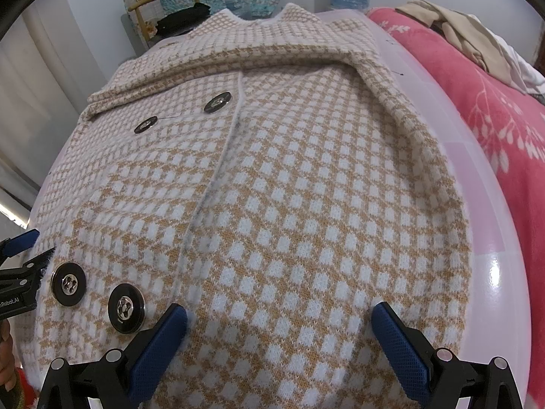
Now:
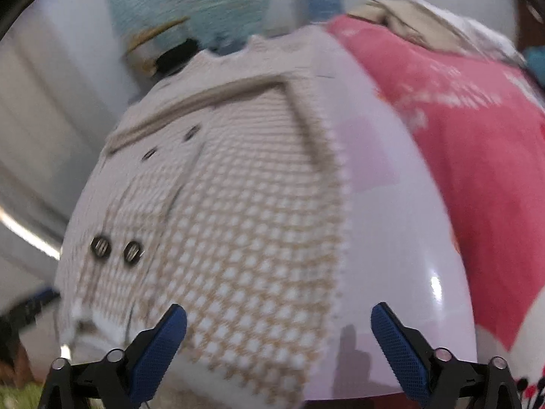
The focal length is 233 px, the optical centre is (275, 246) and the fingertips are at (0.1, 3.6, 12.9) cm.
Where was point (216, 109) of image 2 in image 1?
[248, 77]
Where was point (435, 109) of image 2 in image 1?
[517, 155]
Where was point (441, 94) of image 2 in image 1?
[521, 139]
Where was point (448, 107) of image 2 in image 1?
[528, 157]
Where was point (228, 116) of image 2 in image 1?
[270, 90]
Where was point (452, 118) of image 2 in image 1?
[533, 171]
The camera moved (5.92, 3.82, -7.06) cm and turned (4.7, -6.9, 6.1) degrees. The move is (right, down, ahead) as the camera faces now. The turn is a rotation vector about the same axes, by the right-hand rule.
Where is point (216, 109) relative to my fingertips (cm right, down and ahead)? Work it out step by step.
In image 1: (248, 77)
Lens distortion: too large to triangulate
Estimated depth ~ 25.3 cm
Right of the camera ~ -7.7 cm
Down from the camera ~ -17.6 cm
From the fingertips = (right, down, depth) - fingertips = (-7.7, -17.6, 25.3) - (0.1, 3.6, 12.9) = (-7.8, -21.2, 12.4) cm
Between the fingers? no
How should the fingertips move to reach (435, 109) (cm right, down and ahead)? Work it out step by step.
In image 1: (517, 155)
Lens distortion: too large to triangulate
Estimated depth ~ 16.5 cm
Right of the camera ~ 16.4 cm
Down from the camera ~ -14.1 cm
From the fingertips = (right, down, depth) - fingertips = (16.4, -14.1, 16.5) - (0.1, 3.6, 12.9) = (16.3, -17.7, 3.6) cm
Between the fingers? no
